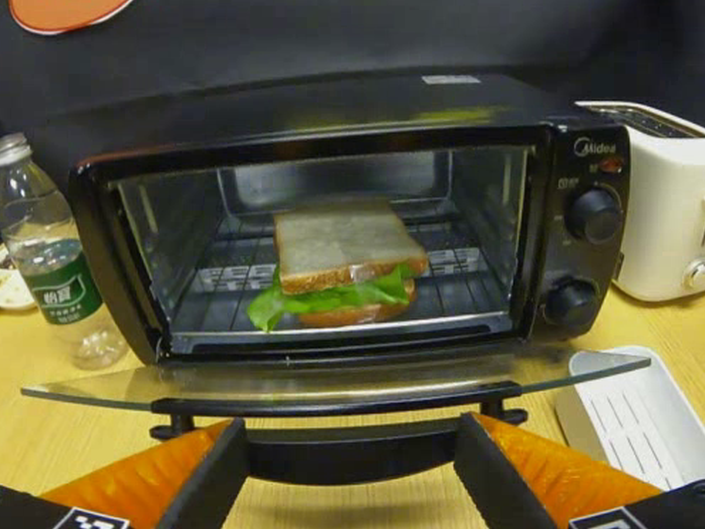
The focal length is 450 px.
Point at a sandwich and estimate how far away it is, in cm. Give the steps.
Pixel: (347, 252)
Edge pixels: (276, 269), (427, 258)
Size in the image = √((427 − 276)² + (269 − 258)²) = 151 px
Actual size ≈ 9.6 cm
Distance = focal length × actual size / size in the image = 450 × 9.6 / 151 = 28.6 cm
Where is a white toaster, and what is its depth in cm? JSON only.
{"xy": [688, 162], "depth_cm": 26.6}
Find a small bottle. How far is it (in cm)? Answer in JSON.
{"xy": [39, 226], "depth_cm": 26.5}
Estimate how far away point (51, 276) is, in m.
0.277
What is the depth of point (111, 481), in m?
0.088
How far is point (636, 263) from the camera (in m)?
0.325
